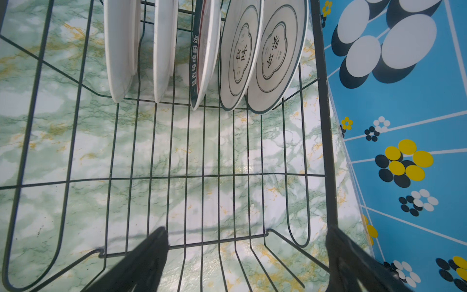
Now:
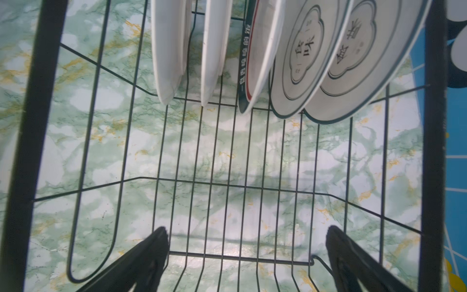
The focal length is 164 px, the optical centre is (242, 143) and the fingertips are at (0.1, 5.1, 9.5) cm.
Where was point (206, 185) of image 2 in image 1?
[164, 180]
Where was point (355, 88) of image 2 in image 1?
[279, 85]
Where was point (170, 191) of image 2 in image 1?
[125, 192]
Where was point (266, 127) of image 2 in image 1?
[218, 123]
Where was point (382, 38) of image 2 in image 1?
[290, 48]
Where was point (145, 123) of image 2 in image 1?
[92, 126]
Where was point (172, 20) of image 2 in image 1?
[123, 25]
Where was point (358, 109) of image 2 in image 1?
[281, 98]
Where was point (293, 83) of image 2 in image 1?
[236, 82]
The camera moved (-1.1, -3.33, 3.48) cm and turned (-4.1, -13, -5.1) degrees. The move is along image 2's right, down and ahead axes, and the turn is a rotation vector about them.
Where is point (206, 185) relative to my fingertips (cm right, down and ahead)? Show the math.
Match in image 1: (164, 180)
Lens distortion: small
With the camera's turn undone = (164, 180) rotated by (4.1, 13, 5.1) degrees = (204, 161)
Shift in y = 161 - 185 = -24 px
Pixels from centre = 161 - 143 = 18 px
Depth = (focal length * move down - pixels from centre * move ahead) / shift = (164 * (-3.33) - 18 * 3.48) / (-24) = (-546.12 - 62.64) / (-24) = -608.76 / (-24) = 25.4 cm
Right of the camera: about -5.5 cm
Down from the camera: about 6.1 cm
Offset = (right, down, depth) - fingertips = (-5.5, 6.1, 25.4) - (0.1, 5.1, 9.5) = (-5.6, 1.0, 15.9) cm
Between the fingers? no
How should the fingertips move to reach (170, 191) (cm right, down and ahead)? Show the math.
Match in image 1: (125, 192)
Lens distortion: small
With the camera's turn undone = (125, 192) rotated by (4.1, 13, 5.1) degrees = (173, 167)
Shift in y = 167 - 191 = -24 px
Pixels from centre = 167 - 143 = 24 px
Depth = (focal length * move down - pixels from centre * move ahead) / shift = (164 * (-3.33) - 24 * 3.48) / (-24) = (-546.12 - 83.52) / (-24) = -629.64 / (-24) = 26.2 cm
Right of the camera: about -11.6 cm
Down from the camera: about 7.3 cm
Offset = (right, down, depth) - fingertips = (-11.6, 7.3, 26.2) - (0.1, 5.1, 9.5) = (-11.7, 2.2, 16.7) cm
Between the fingers? no
